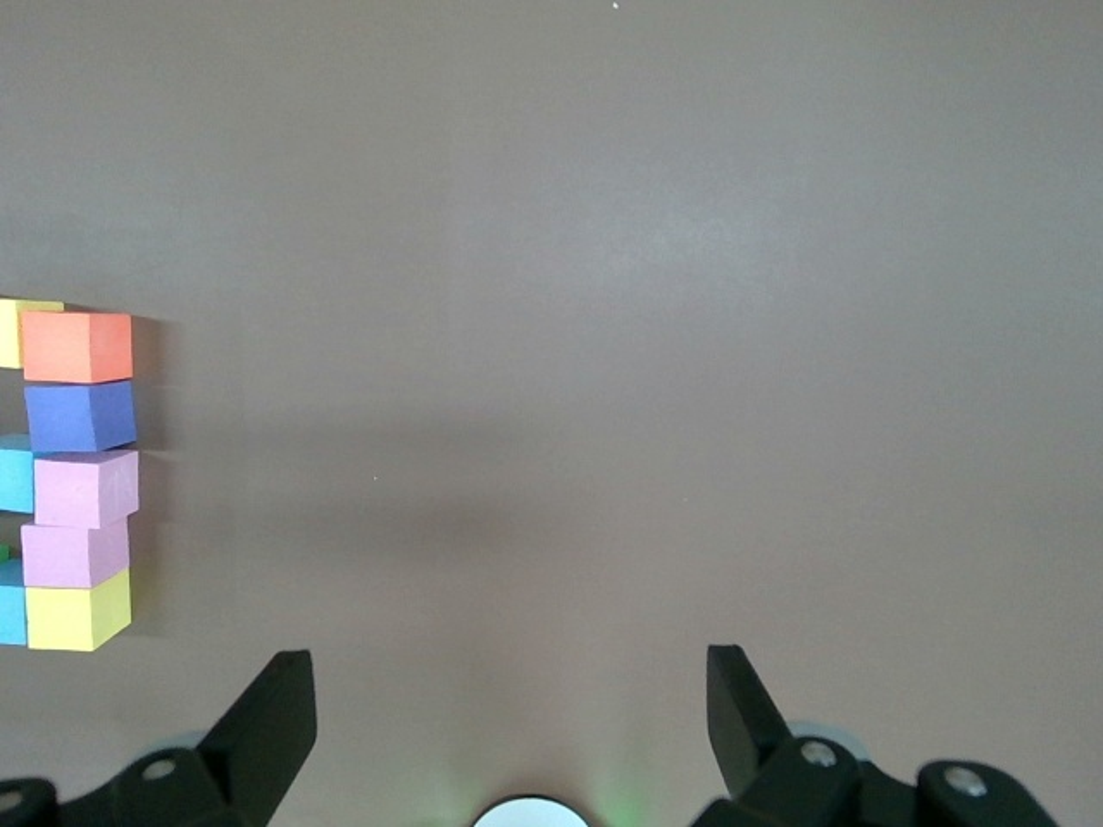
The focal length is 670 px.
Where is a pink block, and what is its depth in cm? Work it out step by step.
Location: (81, 490)
Edge pixels: (86, 453), (86, 526)
Size in the image = 526 - 453 = 73 px
Real size ≈ 6.7 cm
Depth = focal length * real size / size in the image = 670 * 6.7 / 73 = 61.5 cm
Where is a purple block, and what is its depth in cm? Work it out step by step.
Location: (62, 559)
Edge pixels: (74, 528), (77, 587)
Size in the image = sqrt((77 - 74)^2 + (587 - 528)^2) = 59 px
Real size ≈ 5.6 cm
Depth = focal length * real size / size in the image = 670 * 5.6 / 59 = 63.6 cm
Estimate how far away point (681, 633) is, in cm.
69.4
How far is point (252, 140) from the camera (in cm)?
61.8
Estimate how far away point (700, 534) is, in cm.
67.8
